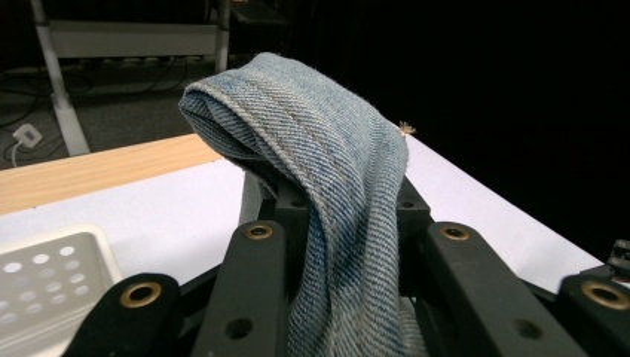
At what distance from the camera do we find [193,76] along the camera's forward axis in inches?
81.83

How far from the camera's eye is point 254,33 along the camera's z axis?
215.2cm

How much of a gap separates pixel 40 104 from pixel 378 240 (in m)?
1.985

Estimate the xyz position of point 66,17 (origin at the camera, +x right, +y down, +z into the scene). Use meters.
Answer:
(-1.152, -0.747, 1.480)

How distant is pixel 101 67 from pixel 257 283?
232.6 cm

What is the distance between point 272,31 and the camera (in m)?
2.111

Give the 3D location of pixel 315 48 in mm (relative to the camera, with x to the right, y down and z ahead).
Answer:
(2, -582, 1437)

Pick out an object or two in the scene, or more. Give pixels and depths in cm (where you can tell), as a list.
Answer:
- basket (52, 271): 23.2 cm
- denim (327, 158)

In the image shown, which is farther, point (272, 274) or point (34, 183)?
point (34, 183)

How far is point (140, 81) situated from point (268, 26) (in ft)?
2.742

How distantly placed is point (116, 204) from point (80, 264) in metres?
0.129

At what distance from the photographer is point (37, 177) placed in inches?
15.11

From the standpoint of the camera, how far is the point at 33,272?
22.4cm

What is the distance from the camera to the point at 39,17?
1.230 m

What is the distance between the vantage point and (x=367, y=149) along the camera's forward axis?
0.321 ft

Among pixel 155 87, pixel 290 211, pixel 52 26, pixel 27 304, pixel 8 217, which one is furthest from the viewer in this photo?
pixel 155 87

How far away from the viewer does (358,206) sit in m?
0.084

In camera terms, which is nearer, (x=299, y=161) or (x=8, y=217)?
(x=299, y=161)
